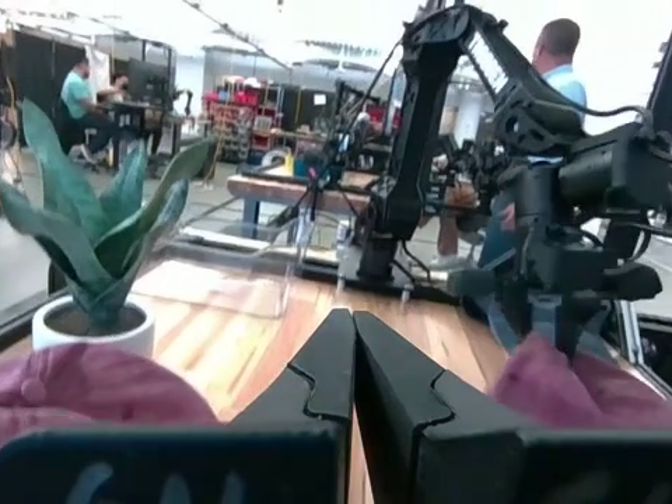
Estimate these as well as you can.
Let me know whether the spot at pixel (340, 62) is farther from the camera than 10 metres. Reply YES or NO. NO
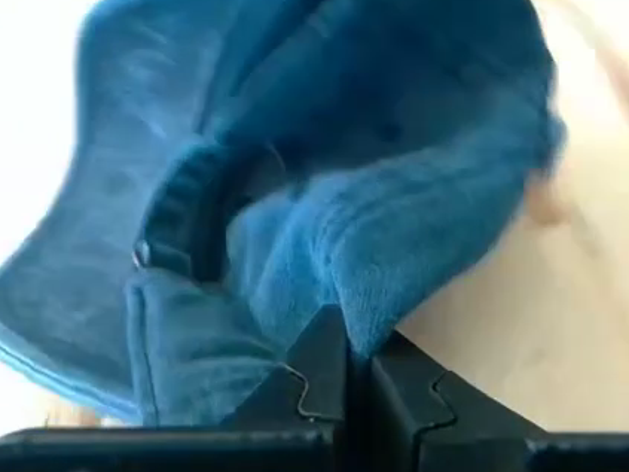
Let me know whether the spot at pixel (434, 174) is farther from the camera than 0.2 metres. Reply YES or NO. NO
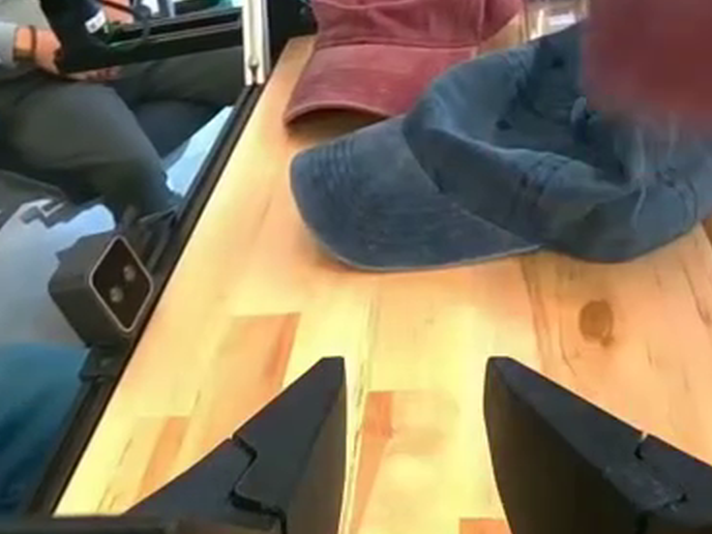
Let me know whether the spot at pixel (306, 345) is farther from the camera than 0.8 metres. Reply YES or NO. NO
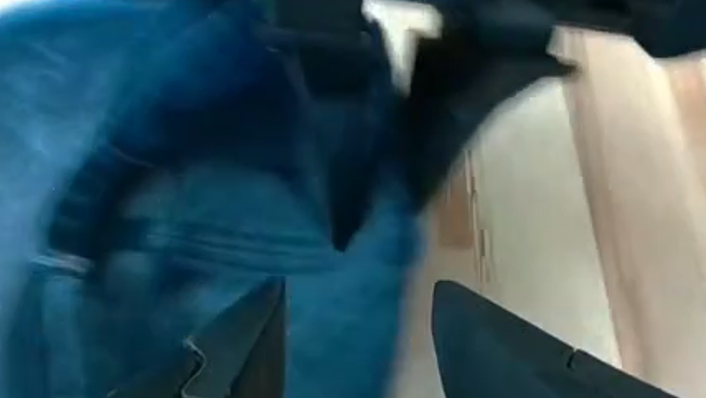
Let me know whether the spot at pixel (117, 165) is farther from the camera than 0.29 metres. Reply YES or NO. NO
